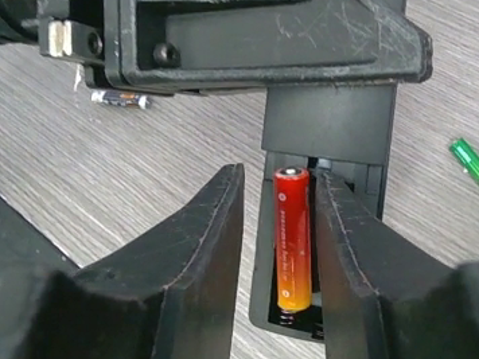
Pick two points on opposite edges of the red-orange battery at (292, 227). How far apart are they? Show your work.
True span: about 4.2 cm
Endpoints: (290, 168), (295, 311)
Apparent span = sqrt((295 - 290)^2 + (311 - 168)^2) = 143 px
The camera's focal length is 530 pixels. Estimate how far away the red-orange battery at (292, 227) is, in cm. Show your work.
Depth = focal length * true span / apparent span = 530 * 4.2 / 143 = 15.6 cm
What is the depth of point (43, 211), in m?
0.36
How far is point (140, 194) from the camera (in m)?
0.35
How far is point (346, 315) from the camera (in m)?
0.07
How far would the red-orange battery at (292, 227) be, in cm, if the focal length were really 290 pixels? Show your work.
Depth = focal length * true span / apparent span = 290 * 4.2 / 143 = 8.5 cm
